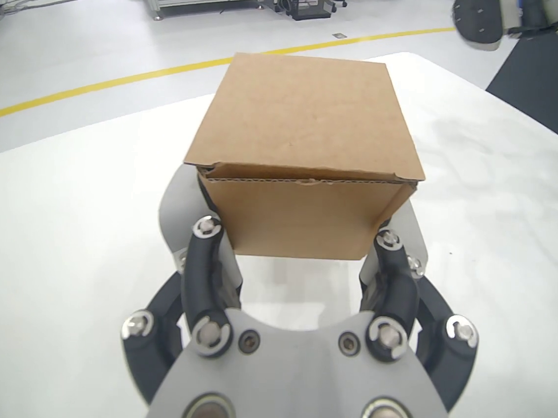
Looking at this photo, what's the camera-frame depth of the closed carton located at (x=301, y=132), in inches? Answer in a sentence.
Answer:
The distance between the lens and the closed carton located at (x=301, y=132) is 3.5 inches.
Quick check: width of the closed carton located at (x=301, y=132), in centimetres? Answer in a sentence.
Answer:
To grasp the closed carton located at (x=301, y=132), the gripper must open about 8.1 centimetres.
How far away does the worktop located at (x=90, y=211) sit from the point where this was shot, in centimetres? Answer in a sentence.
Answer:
The camera is separated from the worktop located at (x=90, y=211) by 20.9 centimetres.
